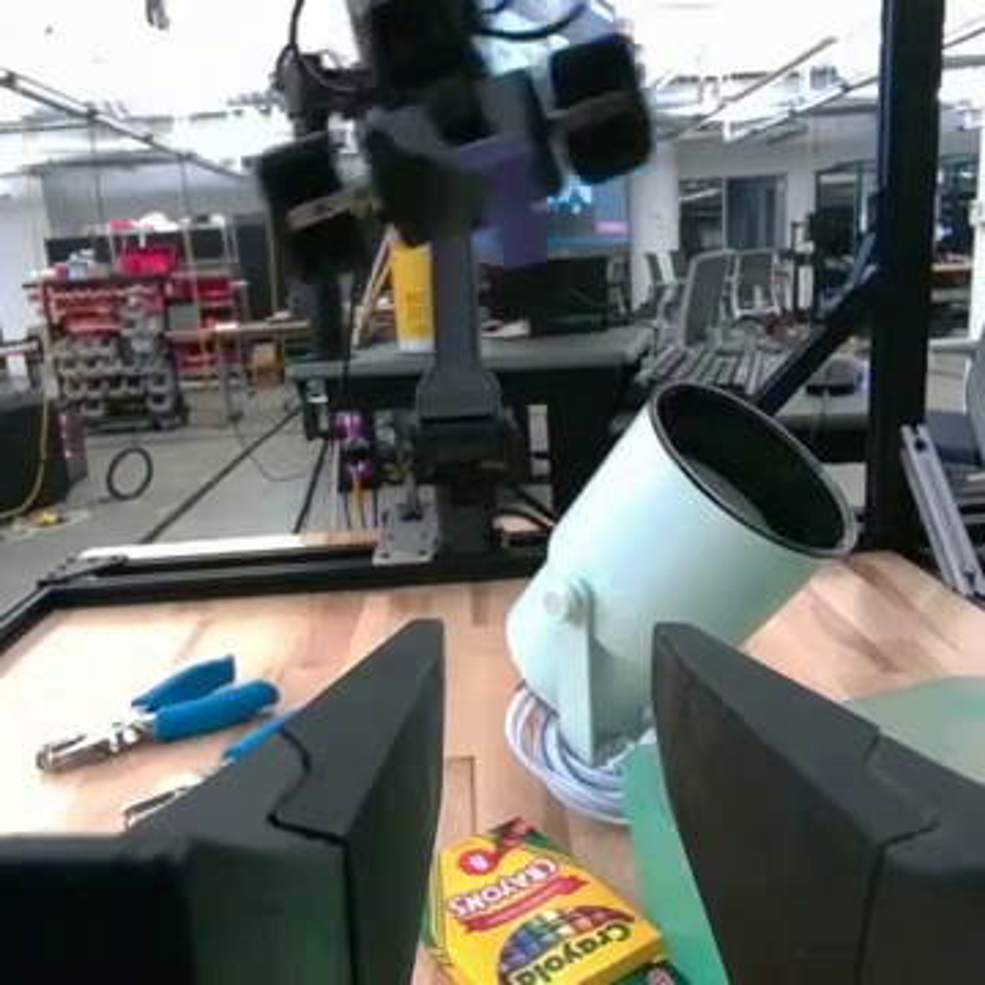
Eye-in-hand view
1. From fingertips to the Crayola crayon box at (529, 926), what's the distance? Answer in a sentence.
Right now, the Crayola crayon box is 10.5 in from the gripper tips.
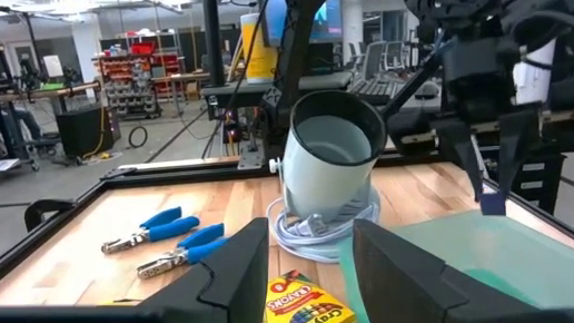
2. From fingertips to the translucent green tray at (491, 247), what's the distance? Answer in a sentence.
Right now, the translucent green tray at (491, 247) is 14.0 in from the gripper tips.
